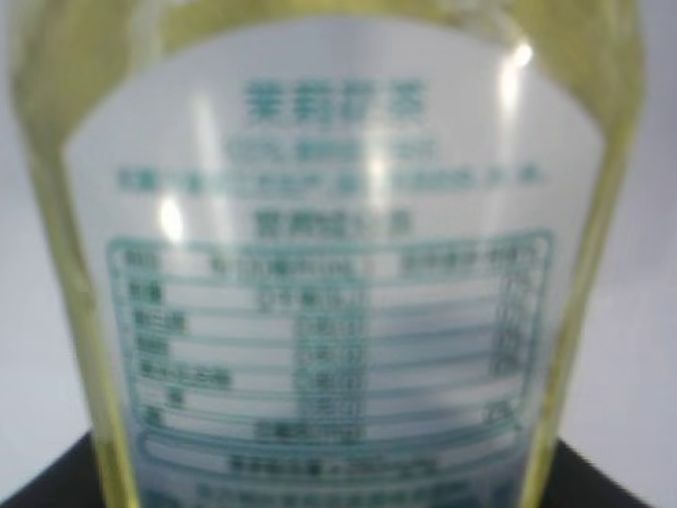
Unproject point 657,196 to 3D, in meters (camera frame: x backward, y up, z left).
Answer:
(-0.200, 0.017, -0.092)

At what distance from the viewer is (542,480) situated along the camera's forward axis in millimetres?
85

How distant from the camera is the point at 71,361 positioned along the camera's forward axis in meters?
0.22

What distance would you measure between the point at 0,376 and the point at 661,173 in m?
0.22

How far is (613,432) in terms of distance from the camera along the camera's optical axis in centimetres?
22.3

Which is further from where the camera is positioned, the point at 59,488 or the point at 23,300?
the point at 23,300

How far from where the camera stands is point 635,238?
20.4 cm

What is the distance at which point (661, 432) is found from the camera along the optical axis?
8.76 inches

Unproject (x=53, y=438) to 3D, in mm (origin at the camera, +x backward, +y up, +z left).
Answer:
(-233, -65, 101)

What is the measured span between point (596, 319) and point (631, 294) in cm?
1.3

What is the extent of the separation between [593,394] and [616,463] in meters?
0.03

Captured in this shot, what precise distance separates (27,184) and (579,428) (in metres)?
0.19

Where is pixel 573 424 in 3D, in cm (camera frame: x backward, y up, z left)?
(-22.3, -5.5, -7.6)

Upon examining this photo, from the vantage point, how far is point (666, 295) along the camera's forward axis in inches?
8.23

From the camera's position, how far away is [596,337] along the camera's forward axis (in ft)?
0.70

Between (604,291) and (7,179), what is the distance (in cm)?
18.8

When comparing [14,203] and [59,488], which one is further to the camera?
[14,203]

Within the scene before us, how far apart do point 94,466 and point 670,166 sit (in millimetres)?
177

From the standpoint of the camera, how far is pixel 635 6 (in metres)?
0.18

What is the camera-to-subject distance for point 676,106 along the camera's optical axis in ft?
0.63
